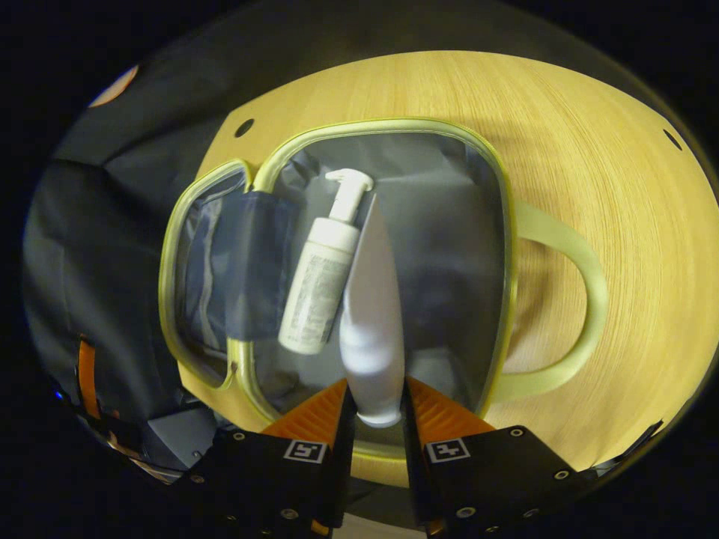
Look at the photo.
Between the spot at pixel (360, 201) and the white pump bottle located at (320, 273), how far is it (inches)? roughly 3.5 inches
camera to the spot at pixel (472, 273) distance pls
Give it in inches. roughly 7.2 inches
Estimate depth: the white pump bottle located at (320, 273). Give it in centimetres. roughly 20.3 centimetres
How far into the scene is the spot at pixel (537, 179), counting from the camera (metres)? roughly 0.162 metres
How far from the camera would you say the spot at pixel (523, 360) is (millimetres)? roughly 160 millimetres
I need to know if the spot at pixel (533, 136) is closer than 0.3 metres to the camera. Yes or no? yes
